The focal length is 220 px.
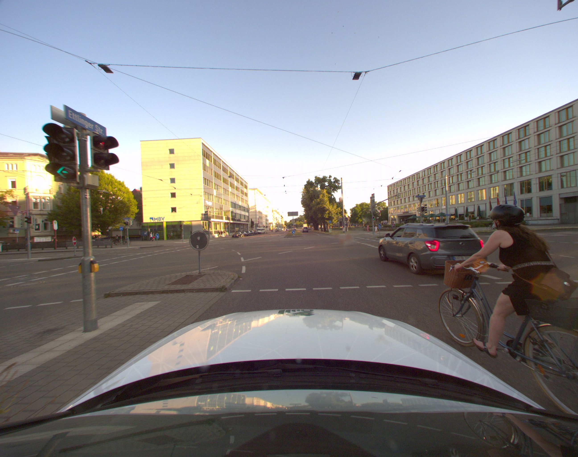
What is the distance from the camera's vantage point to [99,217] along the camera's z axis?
42821mm

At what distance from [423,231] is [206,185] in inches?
2079

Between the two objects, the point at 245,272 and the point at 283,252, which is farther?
the point at 283,252

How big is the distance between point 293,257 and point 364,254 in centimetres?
382

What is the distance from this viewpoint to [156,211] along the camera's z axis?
49.1 m

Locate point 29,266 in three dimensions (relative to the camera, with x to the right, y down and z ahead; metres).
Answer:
(-15.64, 2.30, 12.81)

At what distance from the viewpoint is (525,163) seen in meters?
49.4

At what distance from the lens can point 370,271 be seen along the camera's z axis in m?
7.42

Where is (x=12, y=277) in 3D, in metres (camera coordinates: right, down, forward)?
(-12.60, 2.22, 9.72)

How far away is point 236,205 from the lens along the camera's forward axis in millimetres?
77975

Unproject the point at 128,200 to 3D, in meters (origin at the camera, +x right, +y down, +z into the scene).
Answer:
(-35.48, -5.77, 46.71)

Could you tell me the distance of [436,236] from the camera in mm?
6157

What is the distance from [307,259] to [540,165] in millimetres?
65706

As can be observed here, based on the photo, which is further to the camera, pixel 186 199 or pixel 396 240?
pixel 186 199

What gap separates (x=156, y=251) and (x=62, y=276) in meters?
9.94

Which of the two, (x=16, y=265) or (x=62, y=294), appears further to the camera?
(x=16, y=265)

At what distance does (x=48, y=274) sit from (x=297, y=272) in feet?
38.2

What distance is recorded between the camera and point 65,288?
6947 millimetres

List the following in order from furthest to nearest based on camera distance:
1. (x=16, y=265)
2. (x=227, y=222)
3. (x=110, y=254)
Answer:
(x=227, y=222) > (x=110, y=254) > (x=16, y=265)

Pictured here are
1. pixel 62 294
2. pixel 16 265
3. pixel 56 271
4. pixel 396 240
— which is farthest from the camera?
pixel 16 265

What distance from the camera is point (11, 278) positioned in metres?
9.41

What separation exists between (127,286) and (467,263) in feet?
25.3

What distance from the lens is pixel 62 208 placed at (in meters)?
39.8
